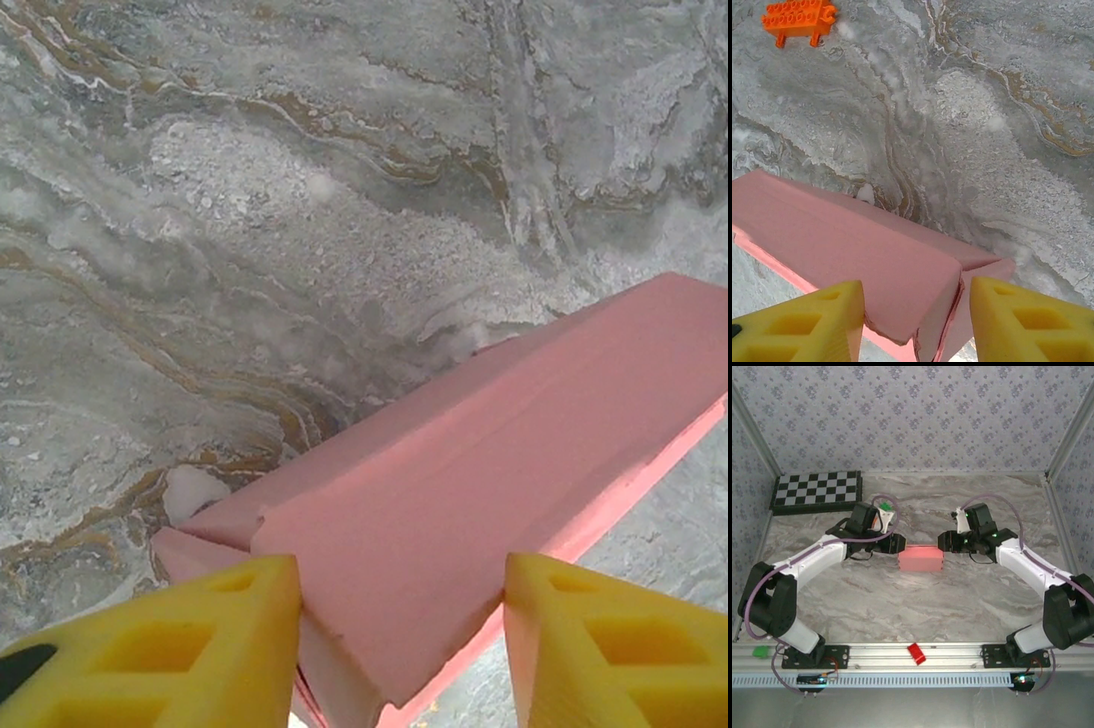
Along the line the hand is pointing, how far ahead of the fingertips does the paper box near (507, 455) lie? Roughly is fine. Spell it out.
thirty-three millimetres
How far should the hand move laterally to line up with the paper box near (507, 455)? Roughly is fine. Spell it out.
twenty-two millimetres to the right
